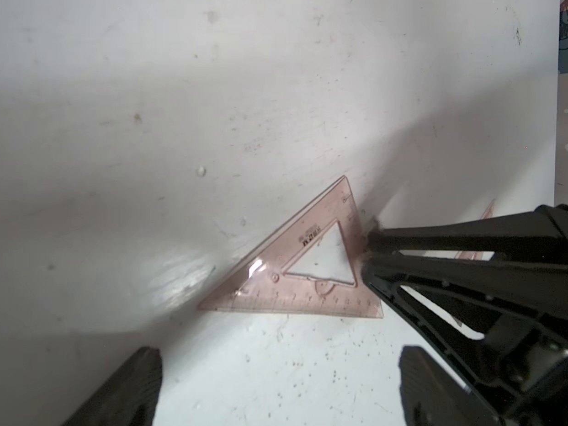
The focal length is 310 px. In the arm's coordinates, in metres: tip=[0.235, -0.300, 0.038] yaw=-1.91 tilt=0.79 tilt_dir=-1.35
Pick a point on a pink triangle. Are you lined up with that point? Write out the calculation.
Pink triangle: at (299, 298)
Going straight down, the gripper lands at: (234, 323)
Error right in the picture ≈ 0.033 m
Error up in the picture ≈ -0.001 m
Picture right, in the arm's axes = (cos(yaw), sin(yaw)) = (cos(-1.91), sin(-1.91)) = (-0.333, -0.943)
Picture up, in the arm's axes = (-sin(yaw), cos(yaw)) = (0.943, -0.333)
Move = error right * picture right + error up * picture up = 0.033 * (-0.333, -0.943) + (-0.001) * (0.943, -0.333) = (-0.012, -0.031) m
Target = tip + move = (0.235, -0.300) + (-0.012, -0.031) = (0.223, -0.331) m
Distance to move = sqrt((-0.012)^2 + (-0.031)^2) = 0.033 m
Lined up (within 0.02 m)? 0.033 >= 0.02, so no
